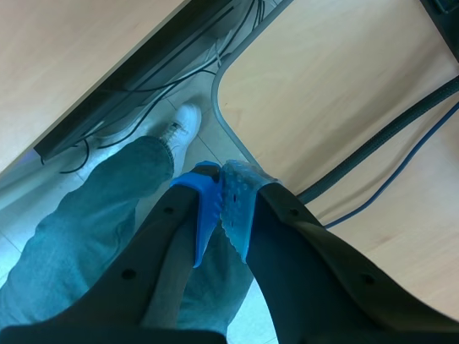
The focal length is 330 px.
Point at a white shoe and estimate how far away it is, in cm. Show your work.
Position in the image: (182, 131)
Edge pixels: (164, 132), (189, 143)
Size in the image = √((189 − 164)² + (143 − 132)²) = 27 px
Actual size ≈ 8.9 cm
Depth = focal length × actual size / size in the image = 330 × 8.9 / 27 = 108.8 cm
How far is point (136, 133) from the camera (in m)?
1.202
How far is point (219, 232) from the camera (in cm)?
105.6
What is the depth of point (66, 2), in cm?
39.9
